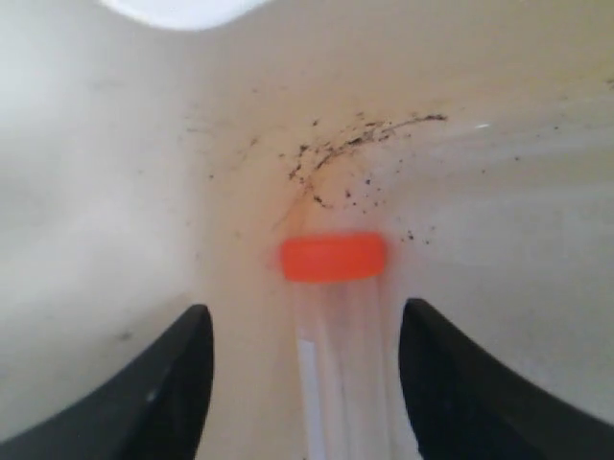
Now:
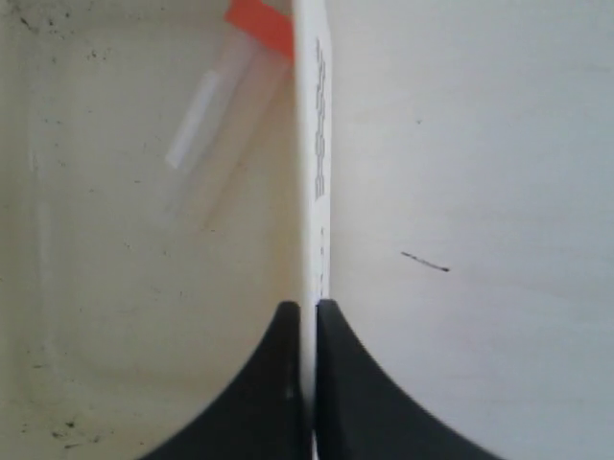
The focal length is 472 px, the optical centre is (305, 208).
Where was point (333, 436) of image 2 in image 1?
on the gripper
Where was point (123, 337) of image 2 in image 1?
out of view
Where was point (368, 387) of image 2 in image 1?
on the gripper
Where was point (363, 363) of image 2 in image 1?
on the gripper
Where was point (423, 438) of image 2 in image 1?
on the gripper
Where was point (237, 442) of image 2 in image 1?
on the gripper
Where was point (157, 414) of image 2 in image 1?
out of view
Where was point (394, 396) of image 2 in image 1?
on the gripper
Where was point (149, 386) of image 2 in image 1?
out of view
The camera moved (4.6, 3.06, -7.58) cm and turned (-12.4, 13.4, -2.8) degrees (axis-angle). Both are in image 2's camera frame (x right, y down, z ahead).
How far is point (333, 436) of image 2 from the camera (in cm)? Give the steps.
Same point in image 1: it moves with the camera, so can't triangulate
Estimated depth ≈ 6.7 cm
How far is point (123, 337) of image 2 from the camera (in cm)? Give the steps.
Same point in image 1: out of view, so can't triangulate
Estimated depth ≈ 22.1 cm
